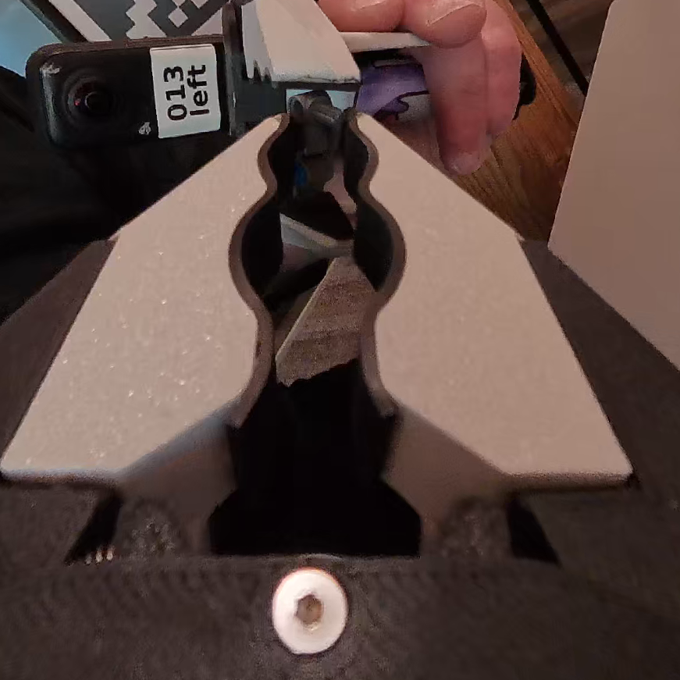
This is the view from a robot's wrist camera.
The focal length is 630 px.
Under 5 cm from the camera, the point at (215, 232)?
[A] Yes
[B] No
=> [B] No
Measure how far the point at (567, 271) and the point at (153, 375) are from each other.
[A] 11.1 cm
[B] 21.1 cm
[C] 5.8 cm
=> [C] 5.8 cm
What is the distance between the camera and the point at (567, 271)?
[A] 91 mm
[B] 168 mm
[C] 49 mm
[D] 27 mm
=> [A] 91 mm
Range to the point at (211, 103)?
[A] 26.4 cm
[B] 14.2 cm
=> [A] 26.4 cm
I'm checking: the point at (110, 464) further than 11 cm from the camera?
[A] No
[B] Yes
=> [A] No
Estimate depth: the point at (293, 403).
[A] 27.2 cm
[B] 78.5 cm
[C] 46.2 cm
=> [C] 46.2 cm
